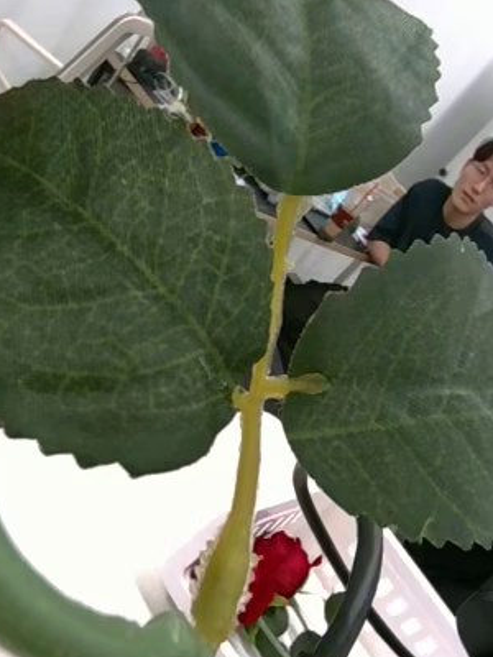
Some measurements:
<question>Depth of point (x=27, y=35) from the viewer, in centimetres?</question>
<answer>177 cm</answer>
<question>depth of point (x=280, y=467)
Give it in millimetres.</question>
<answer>919 mm</answer>
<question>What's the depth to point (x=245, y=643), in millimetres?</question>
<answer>601 mm</answer>
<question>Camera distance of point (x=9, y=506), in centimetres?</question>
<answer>55 cm</answer>
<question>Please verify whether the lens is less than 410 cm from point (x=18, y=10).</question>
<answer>Yep</answer>
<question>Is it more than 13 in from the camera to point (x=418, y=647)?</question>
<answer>Yep</answer>
